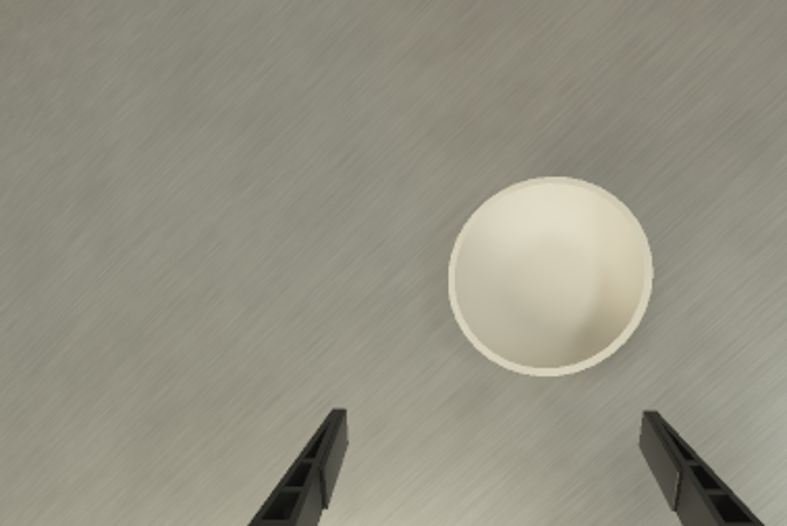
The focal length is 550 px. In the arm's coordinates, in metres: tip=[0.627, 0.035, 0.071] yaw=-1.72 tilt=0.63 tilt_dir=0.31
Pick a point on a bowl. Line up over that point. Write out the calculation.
Bowl: pixel (551, 275)
Going straight down, the gripper lands at: (543, 423)
Error right in the image ≈ 0.007 m
Error up in the image ≈ 0.063 m
Image right, in the arm's axes = (cos(yaw), sin(yaw)) = (cos(-1.72), sin(-1.72)) = (-0.149, -0.989)
Image up, in the arm's axes = (-sin(yaw), cos(yaw)) = (0.989, -0.149)
Move = error right × image right + error up × image up = 0.007 × (-0.149, -0.989) + 0.063 × (0.989, -0.149) = (0.061, -0.016) m
Goal = tip + move = (0.627, 0.035) + (0.061, -0.016) = (0.688, 0.019) m
Length of the move = √(0.061² + (-0.016)²) = 0.063 m
Lined up before moving (within 0.02 m)? 0.063 ≥ 0.02, so no
